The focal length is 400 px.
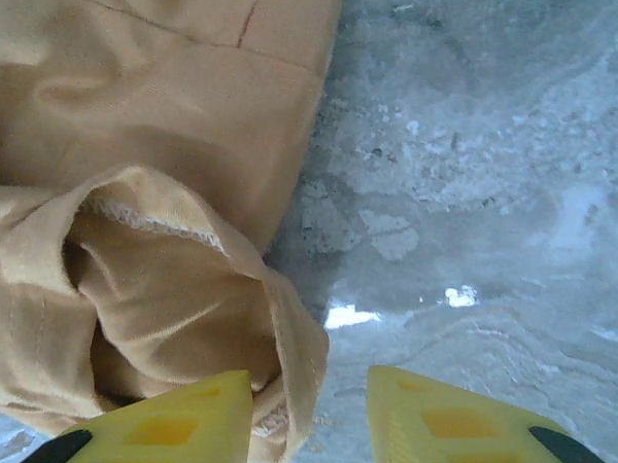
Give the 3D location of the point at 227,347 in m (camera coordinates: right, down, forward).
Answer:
(-0.020, 0.028, 0.096)

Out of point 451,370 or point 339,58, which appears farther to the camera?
point 451,370

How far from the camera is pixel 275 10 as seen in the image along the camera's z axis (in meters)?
0.088

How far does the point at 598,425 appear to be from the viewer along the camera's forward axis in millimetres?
121

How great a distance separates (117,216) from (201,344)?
35mm

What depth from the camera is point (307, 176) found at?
0.101 metres

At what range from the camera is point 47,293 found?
0.298ft

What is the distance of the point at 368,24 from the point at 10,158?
9.5 centimetres

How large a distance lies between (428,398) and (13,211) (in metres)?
0.099

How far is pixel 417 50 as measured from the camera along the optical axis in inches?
3.59

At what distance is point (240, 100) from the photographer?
93 mm

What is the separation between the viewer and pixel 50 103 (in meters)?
0.097

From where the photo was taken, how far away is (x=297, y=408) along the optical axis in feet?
0.307

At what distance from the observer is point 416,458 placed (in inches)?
2.22

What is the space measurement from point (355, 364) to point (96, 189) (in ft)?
0.274

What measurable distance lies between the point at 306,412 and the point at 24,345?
0.067m

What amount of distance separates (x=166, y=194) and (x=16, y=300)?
44 millimetres

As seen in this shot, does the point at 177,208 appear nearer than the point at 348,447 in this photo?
Yes

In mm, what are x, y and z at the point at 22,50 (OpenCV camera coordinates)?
(-68, -43, 94)

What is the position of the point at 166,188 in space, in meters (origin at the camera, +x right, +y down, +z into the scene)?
(-0.030, -0.009, 0.085)

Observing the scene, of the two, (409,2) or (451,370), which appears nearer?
(409,2)
